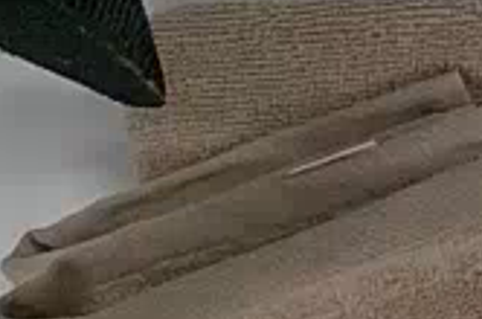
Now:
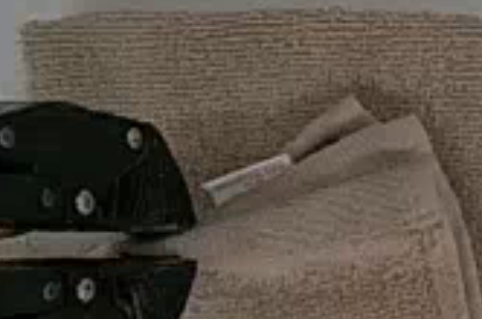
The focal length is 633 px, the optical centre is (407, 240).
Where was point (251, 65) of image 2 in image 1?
[342, 51]
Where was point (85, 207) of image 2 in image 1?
moved
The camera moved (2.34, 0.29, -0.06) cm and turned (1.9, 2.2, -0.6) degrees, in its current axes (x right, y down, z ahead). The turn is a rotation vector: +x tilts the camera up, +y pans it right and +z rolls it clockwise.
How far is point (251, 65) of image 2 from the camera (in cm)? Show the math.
In image 1: (342, 51)
Lens distortion: small
Without the rotation = (342, 51) rotated by (-1.9, -2.2, 0.6) degrees = (320, 72)
Disparity in x = 320 - 251 = 69 px
Pixels from centre = 320 - 407 = -87 px
Depth = (focal length * move right - pixels from centre * move ahead) / disparity = (633 * 2.34 - (-87) * (-0.06)) / 69 = (1481.22 - 5.22) / 69 = 1476 / 69 = 21.4 cm
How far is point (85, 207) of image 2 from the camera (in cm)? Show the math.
In image 1: it moved, so can't triangulate
Depth by eye ≈ 15.6 cm
